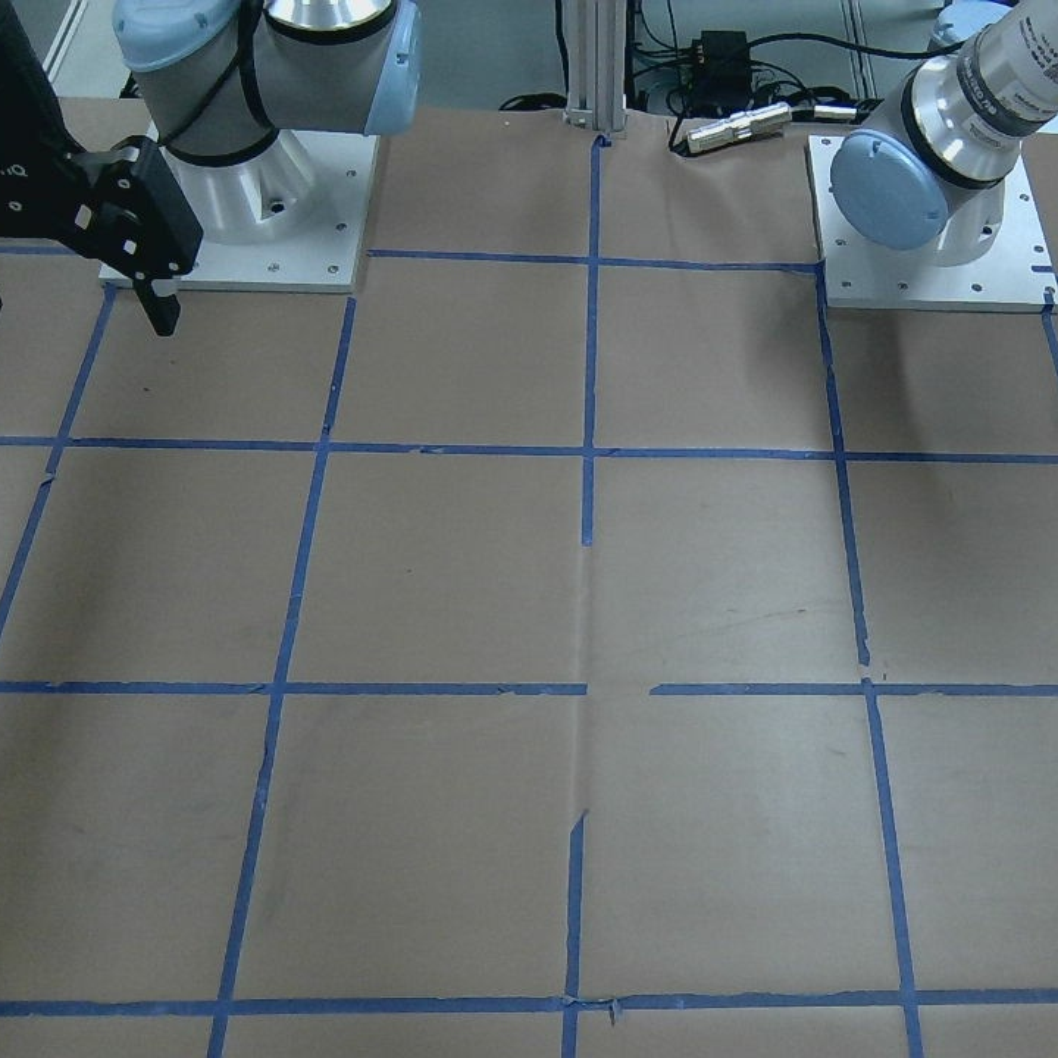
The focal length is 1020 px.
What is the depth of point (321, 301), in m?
1.045
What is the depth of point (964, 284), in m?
1.085
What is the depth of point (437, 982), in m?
0.736
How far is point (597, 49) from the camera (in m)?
1.107
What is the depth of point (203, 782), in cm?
80.0
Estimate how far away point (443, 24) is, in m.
2.342
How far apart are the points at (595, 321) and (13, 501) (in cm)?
55.9
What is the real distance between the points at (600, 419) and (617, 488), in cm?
8.1
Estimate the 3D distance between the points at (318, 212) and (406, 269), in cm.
11.5
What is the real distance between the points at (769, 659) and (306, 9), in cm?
67.6
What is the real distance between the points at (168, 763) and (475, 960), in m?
0.290
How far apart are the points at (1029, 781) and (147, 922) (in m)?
0.684
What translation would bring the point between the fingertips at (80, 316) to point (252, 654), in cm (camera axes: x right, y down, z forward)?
-4.2, 21.3, 32.4
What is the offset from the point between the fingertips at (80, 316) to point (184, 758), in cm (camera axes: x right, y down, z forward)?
-7.4, 28.9, 27.2
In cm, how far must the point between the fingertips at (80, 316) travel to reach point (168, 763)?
40.7
